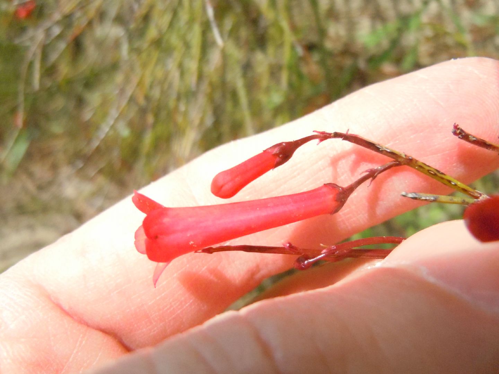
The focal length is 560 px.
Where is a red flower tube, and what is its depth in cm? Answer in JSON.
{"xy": [224, 220], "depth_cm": 6.9}
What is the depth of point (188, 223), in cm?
6.8
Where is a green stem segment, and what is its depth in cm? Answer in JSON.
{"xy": [406, 162], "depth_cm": 7.4}
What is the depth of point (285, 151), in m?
0.07
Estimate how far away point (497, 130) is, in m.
0.09
